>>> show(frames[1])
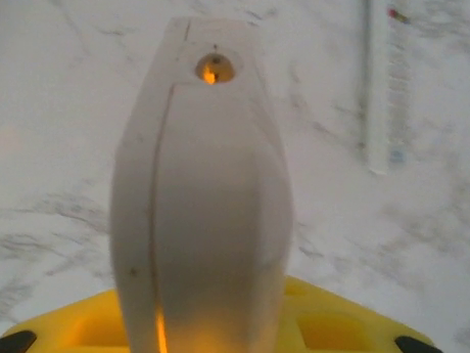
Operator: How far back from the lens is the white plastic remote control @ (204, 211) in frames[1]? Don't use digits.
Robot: five centimetres
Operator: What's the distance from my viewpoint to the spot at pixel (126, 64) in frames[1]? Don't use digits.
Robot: twenty-four centimetres
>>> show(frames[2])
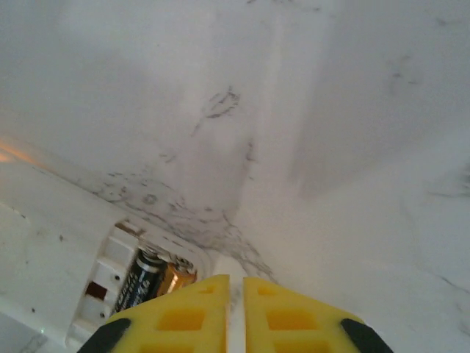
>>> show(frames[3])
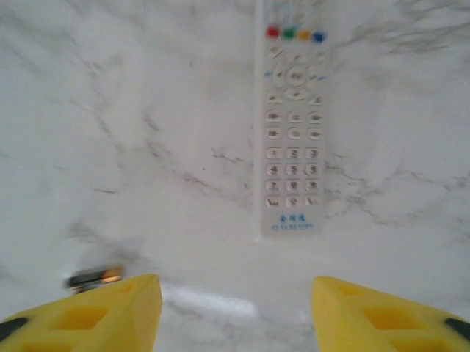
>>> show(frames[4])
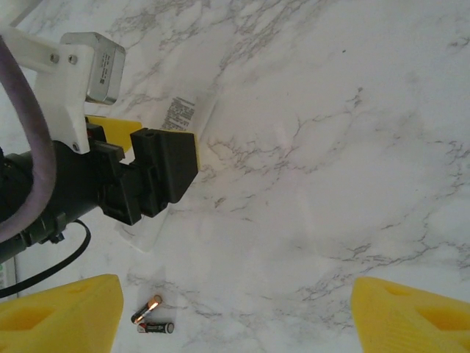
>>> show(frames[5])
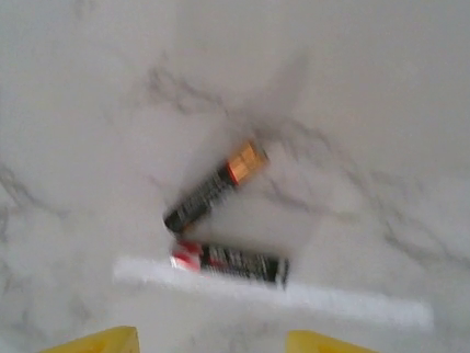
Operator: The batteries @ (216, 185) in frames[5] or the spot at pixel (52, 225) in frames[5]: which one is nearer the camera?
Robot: the batteries @ (216, 185) in frames[5]
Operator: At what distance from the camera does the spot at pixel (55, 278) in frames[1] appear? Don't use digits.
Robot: twenty-three centimetres
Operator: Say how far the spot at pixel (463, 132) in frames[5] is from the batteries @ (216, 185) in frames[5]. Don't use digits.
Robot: eight centimetres
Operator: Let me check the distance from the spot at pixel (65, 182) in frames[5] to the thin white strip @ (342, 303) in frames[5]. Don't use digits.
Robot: eleven centimetres
